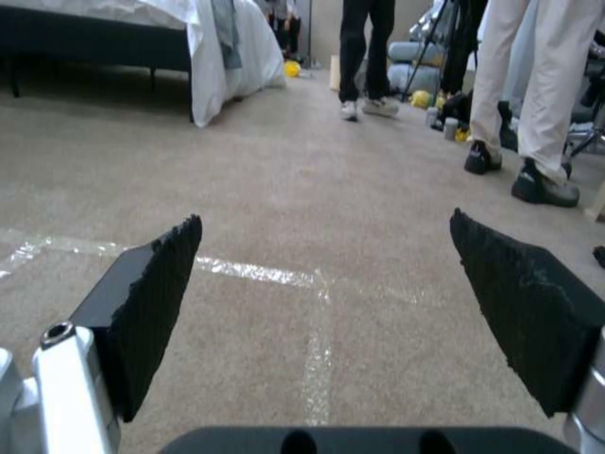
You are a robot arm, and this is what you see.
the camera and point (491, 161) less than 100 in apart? yes
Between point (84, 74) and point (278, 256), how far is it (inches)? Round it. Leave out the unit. 99
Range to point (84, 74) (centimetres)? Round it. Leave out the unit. 239
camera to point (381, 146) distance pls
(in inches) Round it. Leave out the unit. 64
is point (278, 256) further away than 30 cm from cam yes
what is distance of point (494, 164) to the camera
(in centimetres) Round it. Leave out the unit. 145
